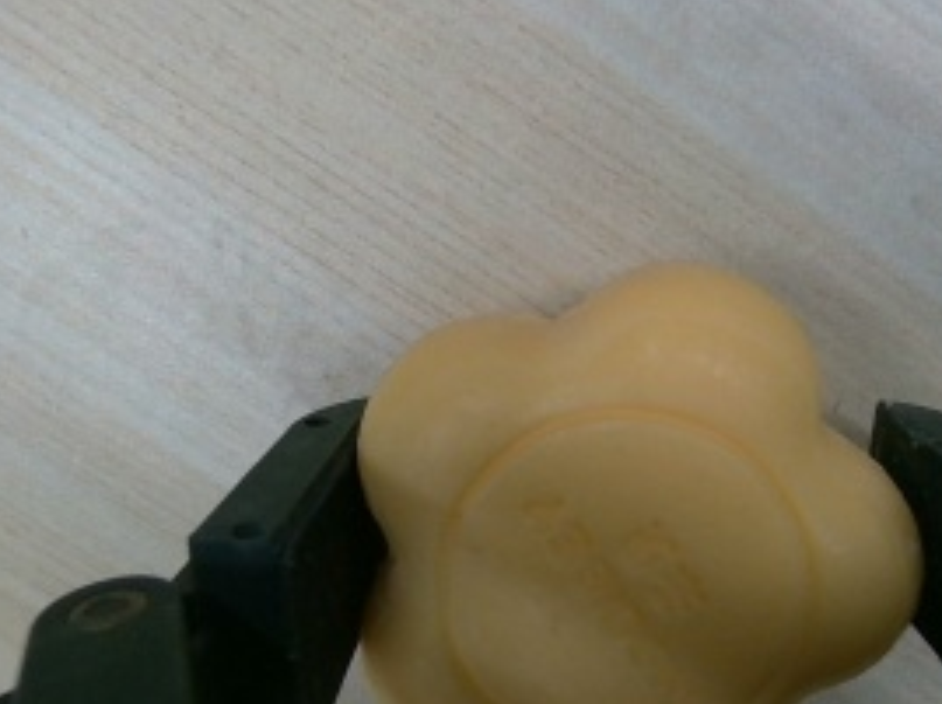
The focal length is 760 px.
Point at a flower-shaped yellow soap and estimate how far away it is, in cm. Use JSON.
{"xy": [656, 569], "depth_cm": 7.1}
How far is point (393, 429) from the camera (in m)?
0.077
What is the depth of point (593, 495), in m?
0.071
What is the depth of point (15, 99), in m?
0.106
